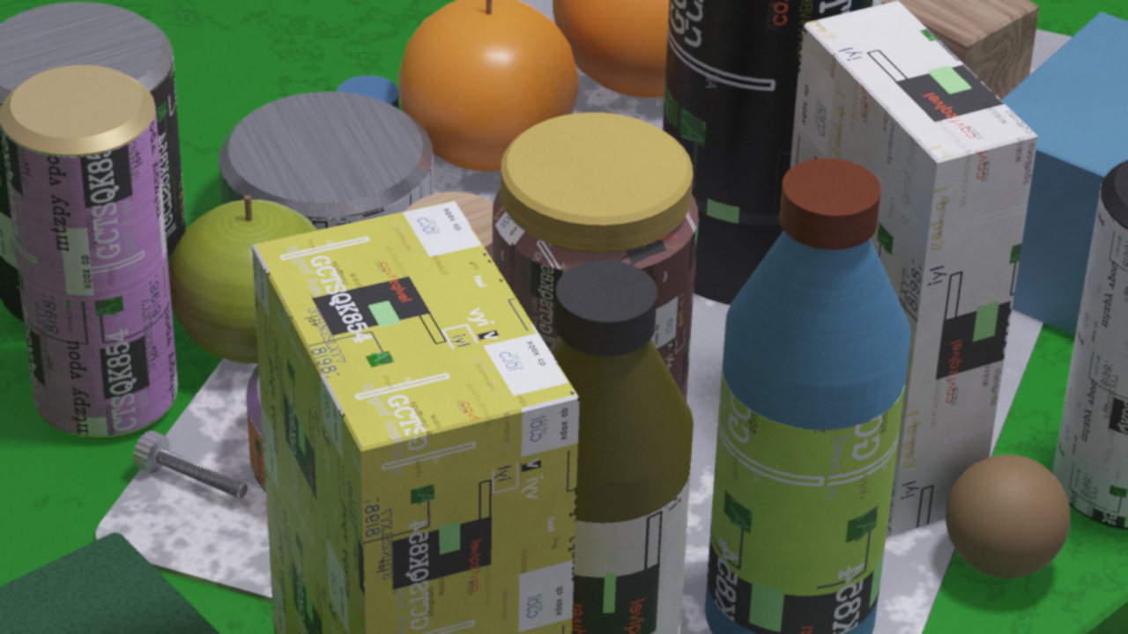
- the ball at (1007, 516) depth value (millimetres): 970
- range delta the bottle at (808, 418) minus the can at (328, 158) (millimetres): -237
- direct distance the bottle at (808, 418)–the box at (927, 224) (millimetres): 84
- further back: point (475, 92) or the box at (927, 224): point (475, 92)
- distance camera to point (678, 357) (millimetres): 991
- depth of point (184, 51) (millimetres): 1255
